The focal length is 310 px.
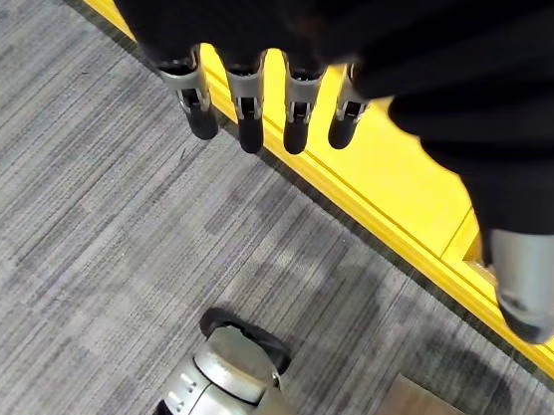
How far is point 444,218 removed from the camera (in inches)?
18.10

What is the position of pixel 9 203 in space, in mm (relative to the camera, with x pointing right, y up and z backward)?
(-493, 6, -584)

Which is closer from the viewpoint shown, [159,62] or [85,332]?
[159,62]

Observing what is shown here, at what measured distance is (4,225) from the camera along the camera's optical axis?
0.576m

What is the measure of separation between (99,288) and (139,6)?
61.7cm

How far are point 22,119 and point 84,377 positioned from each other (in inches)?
19.58

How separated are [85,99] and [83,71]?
0.059m

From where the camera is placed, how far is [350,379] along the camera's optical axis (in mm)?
590

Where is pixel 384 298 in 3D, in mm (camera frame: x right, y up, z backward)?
(222, -188, -631)

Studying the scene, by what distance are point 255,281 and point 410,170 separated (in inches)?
13.52

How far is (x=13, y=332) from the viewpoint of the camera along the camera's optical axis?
0.540m

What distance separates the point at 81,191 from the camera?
1.982ft

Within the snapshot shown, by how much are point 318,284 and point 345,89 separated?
0.531m

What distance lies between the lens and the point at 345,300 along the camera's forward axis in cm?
62.2

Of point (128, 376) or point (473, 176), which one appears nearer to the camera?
point (473, 176)

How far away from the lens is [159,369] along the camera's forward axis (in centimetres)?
55.6

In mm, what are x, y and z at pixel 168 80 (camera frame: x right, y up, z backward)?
(-40, 47, -120)

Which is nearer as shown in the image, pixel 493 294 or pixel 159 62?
pixel 159 62

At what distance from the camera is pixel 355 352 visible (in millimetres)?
602

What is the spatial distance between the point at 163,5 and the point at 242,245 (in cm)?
56.7

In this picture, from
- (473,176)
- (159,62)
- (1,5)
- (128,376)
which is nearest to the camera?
(473,176)

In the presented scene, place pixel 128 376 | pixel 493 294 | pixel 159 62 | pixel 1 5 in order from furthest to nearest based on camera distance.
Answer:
1. pixel 1 5
2. pixel 128 376
3. pixel 493 294
4. pixel 159 62

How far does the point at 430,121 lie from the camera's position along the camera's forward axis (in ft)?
0.195
